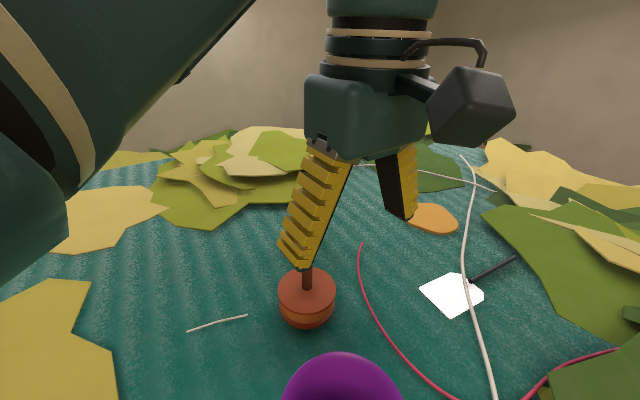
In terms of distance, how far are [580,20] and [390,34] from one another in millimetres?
3365

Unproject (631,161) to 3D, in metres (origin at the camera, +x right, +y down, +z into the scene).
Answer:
(2.607, -0.322, 2.304)

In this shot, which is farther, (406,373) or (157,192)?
(157,192)

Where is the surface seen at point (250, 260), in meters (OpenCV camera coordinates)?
(-0.168, 0.147, 0.667)

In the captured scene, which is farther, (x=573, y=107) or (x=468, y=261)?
(x=573, y=107)

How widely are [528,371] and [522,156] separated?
3.385ft

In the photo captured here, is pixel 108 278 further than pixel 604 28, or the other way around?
pixel 604 28

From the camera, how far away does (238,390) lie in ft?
1.41

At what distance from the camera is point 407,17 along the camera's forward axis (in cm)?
14.1

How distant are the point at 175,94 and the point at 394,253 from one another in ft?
7.85

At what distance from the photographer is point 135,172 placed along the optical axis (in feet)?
3.41

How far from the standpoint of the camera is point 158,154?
2.16 meters

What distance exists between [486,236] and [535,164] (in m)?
0.62

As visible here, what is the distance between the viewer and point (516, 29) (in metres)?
2.67

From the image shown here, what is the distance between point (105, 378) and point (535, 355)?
2.363 ft

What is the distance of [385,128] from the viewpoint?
0.17 metres

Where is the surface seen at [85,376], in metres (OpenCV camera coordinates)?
(-0.367, 0.276, 0.431)

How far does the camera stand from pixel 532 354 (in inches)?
19.32

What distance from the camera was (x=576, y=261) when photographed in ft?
2.20

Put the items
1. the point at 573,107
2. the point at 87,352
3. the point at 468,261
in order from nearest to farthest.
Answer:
the point at 87,352
the point at 468,261
the point at 573,107

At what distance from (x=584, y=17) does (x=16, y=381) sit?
371.1 cm

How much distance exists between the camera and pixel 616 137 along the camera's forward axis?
7.659 ft

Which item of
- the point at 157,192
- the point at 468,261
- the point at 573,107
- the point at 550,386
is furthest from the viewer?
the point at 573,107
